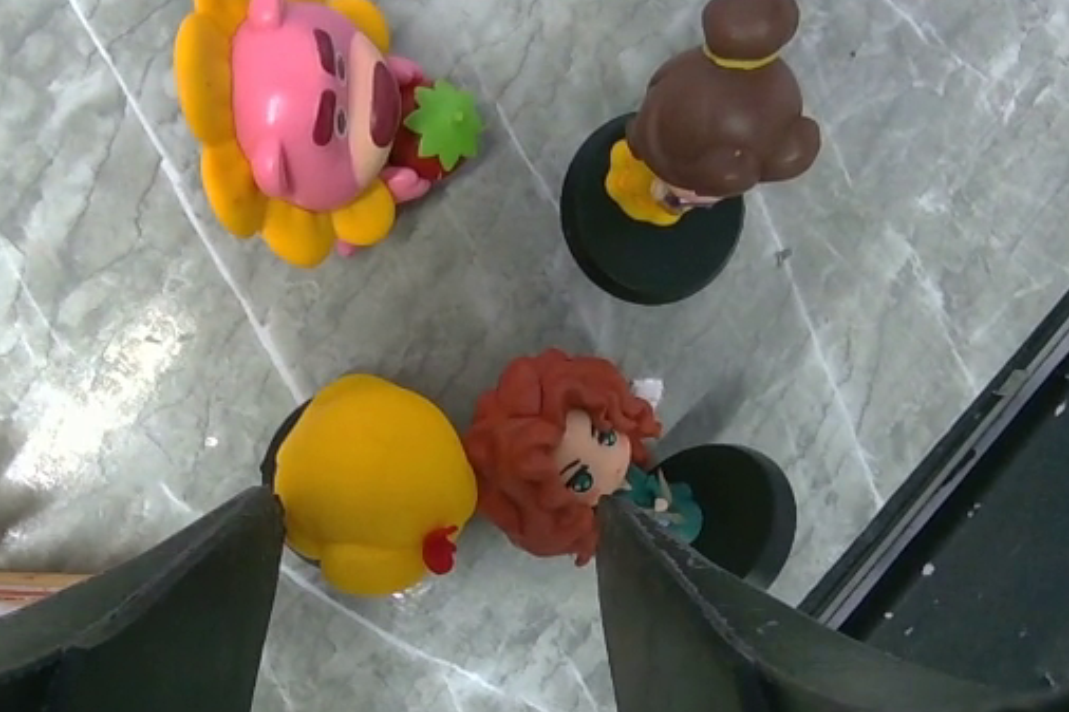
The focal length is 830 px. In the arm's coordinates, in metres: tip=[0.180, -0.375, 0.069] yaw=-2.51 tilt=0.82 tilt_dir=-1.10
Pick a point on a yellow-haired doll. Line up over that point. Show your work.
Yellow-haired doll: at (368, 482)
Where the gripper would land: (437, 511)
Error right in the image ≈ -0.012 m
Error up in the image ≈ 0.005 m
Image right, in the arm's axes = (cos(yaw), sin(yaw)) = (cos(-2.51), sin(-2.51)) = (-0.807, -0.590)
Image up, in the arm's axes = (-sin(yaw), cos(yaw)) = (0.590, -0.807)
Move = error right × image right + error up × image up = -0.012 × (-0.807, -0.590) + 0.005 × (0.590, -0.807) = (0.013, 0.003) m
New position = tip + move = (0.180, -0.375) + (0.013, 0.003) = (0.193, -0.372) m
Distance to move = √(0.013² + 0.003²) = 0.013 m
Already lined up (within 0.02 m)? 0.013 < 0.02, so yes
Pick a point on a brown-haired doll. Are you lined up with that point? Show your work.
Brown-haired doll: at (706, 134)
Where the gripper would land: (437, 511)
Error right in the image ≈ 0.049 m
Error up in the image ≈ 0.068 m
Image right, in the arm's axes = (cos(yaw), sin(yaw)) = (cos(-2.51), sin(-2.51)) = (-0.807, -0.590)
Image up, in the arm's axes = (-sin(yaw), cos(yaw)) = (0.590, -0.807)
Move = error right × image right + error up × image up = 0.049 × (-0.807, -0.590) + 0.068 × (0.590, -0.807) = (0.001, -0.084) m
New position = tip + move = (0.180, -0.375) + (0.001, -0.084) = (0.181, -0.459) m
Distance to move = √(0.001² + (-0.084)²) = 0.084 m
Lined up (within 0.02 m)? 0.084 ≥ 0.02, so no
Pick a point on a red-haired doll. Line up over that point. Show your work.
Red-haired doll: at (563, 455)
Where the gripper would land: (437, 511)
Error right in the image ≈ 0.029 m
Error up in the image ≈ 0.007 m
Image right, in the arm's axes = (cos(yaw), sin(yaw)) = (cos(-2.51), sin(-2.51)) = (-0.807, -0.590)
Image up, in the arm's axes = (-sin(yaw), cos(yaw)) = (0.590, -0.807)
Move = error right × image right + error up × image up = 0.029 × (-0.807, -0.590) + 0.007 × (0.590, -0.807) = (-0.019, -0.023) m
New position = tip + move = (0.180, -0.375) + (-0.019, -0.023) = (0.161, -0.398) m
Distance to move = √((-0.019)² + (-0.023)²) = 0.030 m
Already lined up (within 0.02 m)? 0.030 ≥ 0.02, so no
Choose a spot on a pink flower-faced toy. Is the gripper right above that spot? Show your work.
Pink flower-faced toy: at (301, 102)
Where the gripper would land: (437, 511)
Error right in the image ≈ -0.024 m
Error up in the image ≈ 0.070 m
Image right, in the arm's axes = (cos(yaw), sin(yaw)) = (cos(-2.51), sin(-2.51)) = (-0.807, -0.590)
Image up, in the arm's axes = (-sin(yaw), cos(yaw)) = (0.590, -0.807)
Move = error right × image right + error up × image up = -0.024 × (-0.807, -0.590) + 0.070 × (0.590, -0.807) = (0.061, -0.042) m
New position = tip + move = (0.180, -0.375) + (0.061, -0.042) = (0.241, -0.417) m
Distance to move = √(0.061² + (-0.042)²) = 0.074 m
Lined up (within 0.02 m)? 0.074 ≥ 0.02, so no
